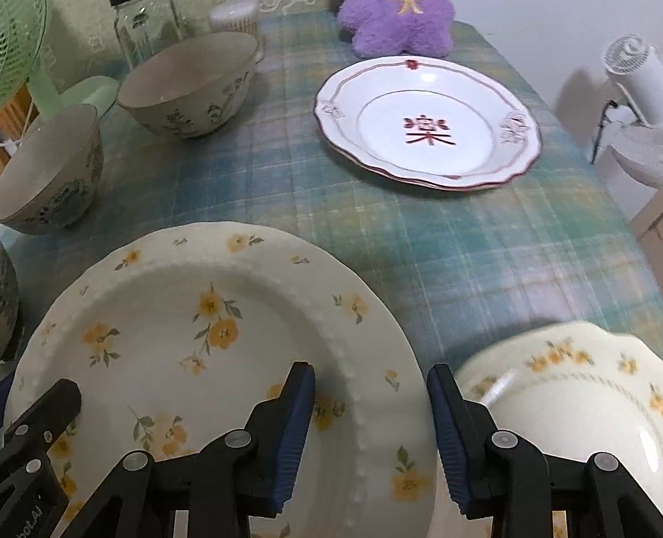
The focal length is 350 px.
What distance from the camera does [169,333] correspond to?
15.4 cm

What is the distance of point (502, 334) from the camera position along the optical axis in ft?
0.60

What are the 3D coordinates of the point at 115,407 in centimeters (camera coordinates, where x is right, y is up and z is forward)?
(-10.7, -6.5, 13.6)

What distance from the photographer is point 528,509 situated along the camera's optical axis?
46mm

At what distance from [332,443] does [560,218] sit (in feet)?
0.76

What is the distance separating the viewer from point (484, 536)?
0.12 m

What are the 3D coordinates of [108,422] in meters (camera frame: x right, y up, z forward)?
(-0.110, -0.072, 0.132)

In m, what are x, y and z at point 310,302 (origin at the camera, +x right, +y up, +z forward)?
(-0.008, -0.013, 0.133)

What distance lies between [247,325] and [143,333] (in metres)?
0.06

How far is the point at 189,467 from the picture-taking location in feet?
0.22

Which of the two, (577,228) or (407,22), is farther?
(407,22)

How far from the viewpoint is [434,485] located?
0.09m

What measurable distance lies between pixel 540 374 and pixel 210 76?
35.0 cm

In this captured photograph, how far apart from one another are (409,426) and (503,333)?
0.377 ft

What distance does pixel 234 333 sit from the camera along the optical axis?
5.86 inches

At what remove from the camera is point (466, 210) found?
9.02 inches

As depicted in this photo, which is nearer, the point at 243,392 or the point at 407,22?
the point at 243,392

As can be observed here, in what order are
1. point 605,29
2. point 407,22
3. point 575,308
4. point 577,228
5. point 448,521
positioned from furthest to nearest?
point 605,29, point 407,22, point 577,228, point 575,308, point 448,521

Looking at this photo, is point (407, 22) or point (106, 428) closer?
point (106, 428)

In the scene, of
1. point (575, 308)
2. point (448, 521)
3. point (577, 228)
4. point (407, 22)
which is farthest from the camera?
point (407, 22)

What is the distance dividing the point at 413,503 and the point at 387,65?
12.84 inches

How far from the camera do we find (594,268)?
20.1 cm

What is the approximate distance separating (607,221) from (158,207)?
0.36 meters
